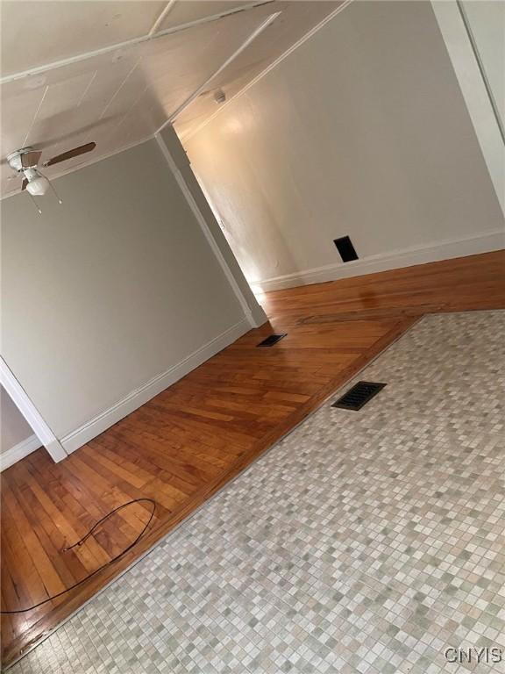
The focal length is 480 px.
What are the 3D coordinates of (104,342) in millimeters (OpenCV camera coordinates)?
(-1377, 53, 4500)

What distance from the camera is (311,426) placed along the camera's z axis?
2.68m

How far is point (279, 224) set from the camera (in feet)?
19.2

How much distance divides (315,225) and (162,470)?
10.8 ft

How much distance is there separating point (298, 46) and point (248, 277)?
339cm

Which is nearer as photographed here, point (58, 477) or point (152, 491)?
point (152, 491)

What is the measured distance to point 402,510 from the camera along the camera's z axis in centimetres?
178

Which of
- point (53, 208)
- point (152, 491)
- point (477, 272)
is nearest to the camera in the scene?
point (152, 491)

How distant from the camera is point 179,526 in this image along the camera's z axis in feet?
7.98

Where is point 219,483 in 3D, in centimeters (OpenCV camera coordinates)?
(-18, 80, 262)

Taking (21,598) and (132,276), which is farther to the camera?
(132,276)

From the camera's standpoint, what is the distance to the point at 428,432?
2133 millimetres

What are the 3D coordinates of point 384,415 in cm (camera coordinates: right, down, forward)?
(66, 39, 242)

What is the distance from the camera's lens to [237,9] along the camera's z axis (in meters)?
2.53

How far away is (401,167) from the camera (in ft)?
13.4

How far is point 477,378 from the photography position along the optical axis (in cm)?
232

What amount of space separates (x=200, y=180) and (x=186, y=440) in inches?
182

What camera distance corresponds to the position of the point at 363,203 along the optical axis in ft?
15.1

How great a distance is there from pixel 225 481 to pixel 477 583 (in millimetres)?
1458

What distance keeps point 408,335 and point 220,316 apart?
2.44 metres

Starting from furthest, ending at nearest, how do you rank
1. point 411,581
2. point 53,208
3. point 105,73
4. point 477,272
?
point 53,208
point 477,272
point 105,73
point 411,581

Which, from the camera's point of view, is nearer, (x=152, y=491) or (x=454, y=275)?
(x=152, y=491)

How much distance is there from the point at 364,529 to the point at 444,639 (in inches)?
20.3
